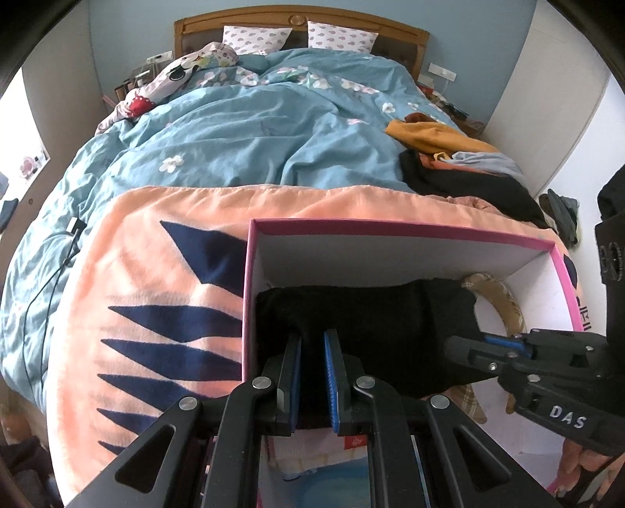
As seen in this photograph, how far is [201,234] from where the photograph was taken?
23.3 cm

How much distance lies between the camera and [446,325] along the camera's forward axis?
149mm

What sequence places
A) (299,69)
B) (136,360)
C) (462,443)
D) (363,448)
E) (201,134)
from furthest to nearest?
(299,69) > (201,134) > (136,360) > (363,448) > (462,443)

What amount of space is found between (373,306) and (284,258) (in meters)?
0.065

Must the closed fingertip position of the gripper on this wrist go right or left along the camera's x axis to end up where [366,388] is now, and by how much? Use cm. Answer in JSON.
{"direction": "right", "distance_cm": 1.8}

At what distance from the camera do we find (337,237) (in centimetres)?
14.2

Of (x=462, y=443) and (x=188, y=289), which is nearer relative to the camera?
(x=462, y=443)

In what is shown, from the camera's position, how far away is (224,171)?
384mm

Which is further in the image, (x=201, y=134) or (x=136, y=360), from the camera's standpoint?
(x=201, y=134)

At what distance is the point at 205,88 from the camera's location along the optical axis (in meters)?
0.512

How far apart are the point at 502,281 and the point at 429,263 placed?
16.4 centimetres

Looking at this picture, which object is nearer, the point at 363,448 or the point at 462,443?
the point at 462,443

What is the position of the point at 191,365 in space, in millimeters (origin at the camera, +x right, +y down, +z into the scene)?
(-104, 76, 176)

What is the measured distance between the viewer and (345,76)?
2.696 feet

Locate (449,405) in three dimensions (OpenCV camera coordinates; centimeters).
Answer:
(4.5, 4.3, 6.2)

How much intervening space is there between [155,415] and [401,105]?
1.038m

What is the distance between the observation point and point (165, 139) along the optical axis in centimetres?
39.9

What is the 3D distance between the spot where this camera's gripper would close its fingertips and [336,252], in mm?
57

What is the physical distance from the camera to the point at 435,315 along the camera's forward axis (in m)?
0.155

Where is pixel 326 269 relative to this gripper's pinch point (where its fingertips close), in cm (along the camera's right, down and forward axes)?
(0.9, -3.9, 4.1)

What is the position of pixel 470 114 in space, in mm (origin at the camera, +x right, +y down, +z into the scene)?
(1346, -1385, 1389)

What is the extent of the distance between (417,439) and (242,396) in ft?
0.204

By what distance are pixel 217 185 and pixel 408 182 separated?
0.398m

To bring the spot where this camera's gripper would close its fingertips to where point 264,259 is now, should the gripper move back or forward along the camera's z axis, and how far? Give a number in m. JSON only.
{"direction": "forward", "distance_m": 0.021}

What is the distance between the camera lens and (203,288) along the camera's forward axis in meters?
0.213

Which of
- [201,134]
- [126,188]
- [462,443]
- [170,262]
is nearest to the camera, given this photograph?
[462,443]

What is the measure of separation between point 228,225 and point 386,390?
0.222 meters
